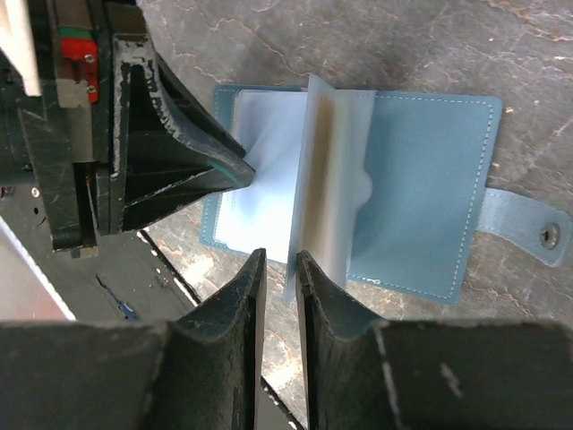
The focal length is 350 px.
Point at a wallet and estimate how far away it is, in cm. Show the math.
Pixel: (369, 183)
Edge pixels: (384, 286), (391, 91)
Apparent size = √((391 − 384)² + (286 − 91)²) = 195 px
Physical size ≈ 10.6 cm
Distance from the camera = focal length × physical size / apparent size = 350 × 10.6 / 195 = 19.0 cm
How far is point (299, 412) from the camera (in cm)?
23.9
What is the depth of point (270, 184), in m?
0.205
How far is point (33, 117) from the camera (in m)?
0.090
